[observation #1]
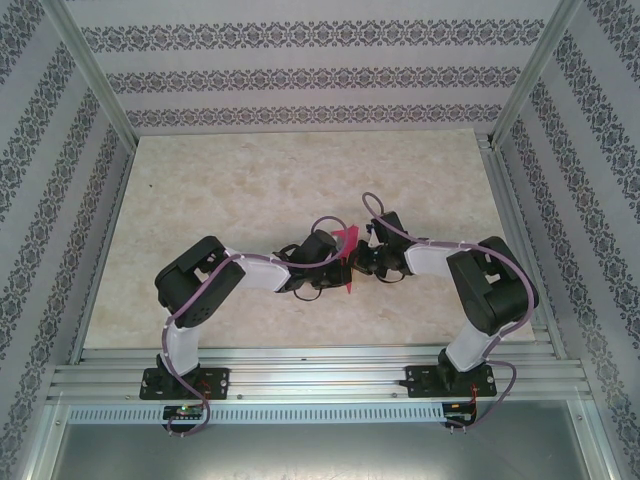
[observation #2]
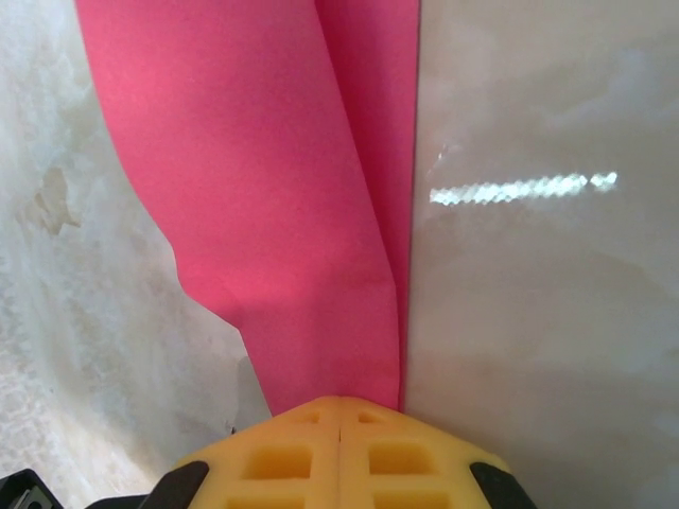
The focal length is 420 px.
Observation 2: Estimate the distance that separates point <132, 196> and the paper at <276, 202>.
0.071 m
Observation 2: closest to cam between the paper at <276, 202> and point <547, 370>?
point <547, 370>
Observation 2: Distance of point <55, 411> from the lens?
0.241 m
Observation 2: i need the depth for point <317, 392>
0.096 m
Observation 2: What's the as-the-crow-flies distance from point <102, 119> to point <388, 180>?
0.109 m
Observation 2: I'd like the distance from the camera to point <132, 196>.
0.134 m
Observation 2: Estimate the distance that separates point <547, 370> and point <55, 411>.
0.275 m
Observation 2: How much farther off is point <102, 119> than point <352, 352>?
0.047 m
